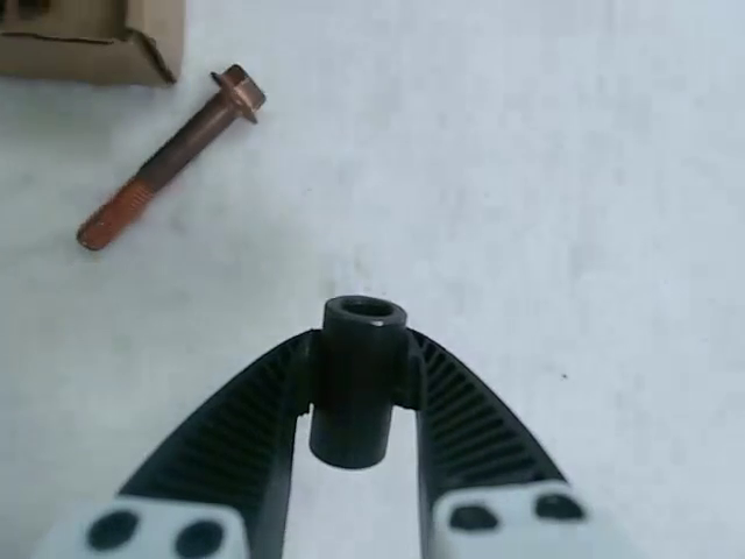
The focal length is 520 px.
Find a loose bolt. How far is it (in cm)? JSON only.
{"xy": [168, 158], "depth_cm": 17.2}
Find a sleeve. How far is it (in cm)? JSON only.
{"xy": [359, 386], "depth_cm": 11.8}
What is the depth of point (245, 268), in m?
0.182
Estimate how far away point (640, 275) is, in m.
0.188
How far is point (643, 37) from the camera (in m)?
0.190
